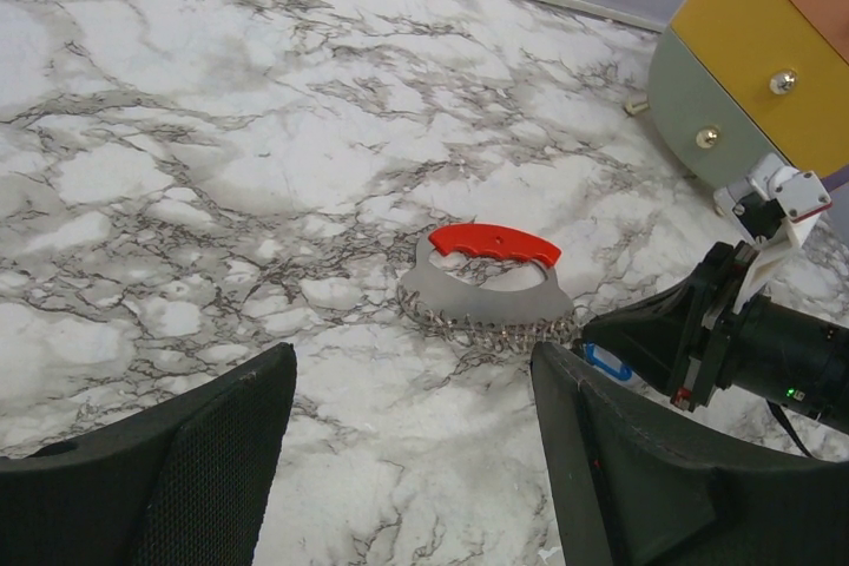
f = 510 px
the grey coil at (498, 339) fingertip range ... 22.9 cm
